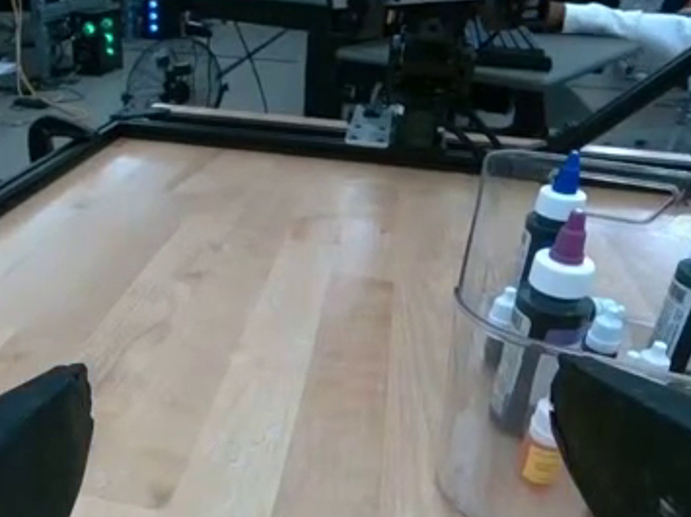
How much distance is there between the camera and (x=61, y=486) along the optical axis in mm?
87

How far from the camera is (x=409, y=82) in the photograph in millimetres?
727

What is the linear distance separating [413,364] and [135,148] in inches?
19.57

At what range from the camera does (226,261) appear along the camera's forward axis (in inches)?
19.93

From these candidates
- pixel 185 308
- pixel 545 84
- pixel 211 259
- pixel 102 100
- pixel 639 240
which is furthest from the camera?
pixel 102 100

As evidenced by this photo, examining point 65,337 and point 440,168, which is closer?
point 65,337

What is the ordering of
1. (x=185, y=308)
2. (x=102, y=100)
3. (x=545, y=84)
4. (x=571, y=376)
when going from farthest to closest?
(x=102, y=100)
(x=545, y=84)
(x=185, y=308)
(x=571, y=376)

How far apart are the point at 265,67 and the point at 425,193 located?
111.88 inches

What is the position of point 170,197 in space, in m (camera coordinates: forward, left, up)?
(0.621, 0.178, 0.062)

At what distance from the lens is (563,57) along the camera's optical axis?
1.115 meters

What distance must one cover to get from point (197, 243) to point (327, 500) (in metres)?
0.291

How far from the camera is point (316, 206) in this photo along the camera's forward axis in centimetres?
62.5

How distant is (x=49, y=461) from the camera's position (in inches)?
3.26

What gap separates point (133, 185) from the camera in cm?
64.0

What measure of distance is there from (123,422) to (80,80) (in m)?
4.454

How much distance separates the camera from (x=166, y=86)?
3.220 m

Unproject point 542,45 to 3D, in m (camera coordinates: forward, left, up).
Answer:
(1.228, -0.358, 0.395)

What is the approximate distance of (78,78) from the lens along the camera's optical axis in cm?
424.6

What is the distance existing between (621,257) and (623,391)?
52.7 centimetres

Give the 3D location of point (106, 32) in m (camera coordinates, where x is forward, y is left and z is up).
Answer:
(4.322, 1.710, 1.625)

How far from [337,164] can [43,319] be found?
1.387 ft

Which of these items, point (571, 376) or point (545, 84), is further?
point (545, 84)

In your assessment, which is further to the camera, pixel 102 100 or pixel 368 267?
pixel 102 100
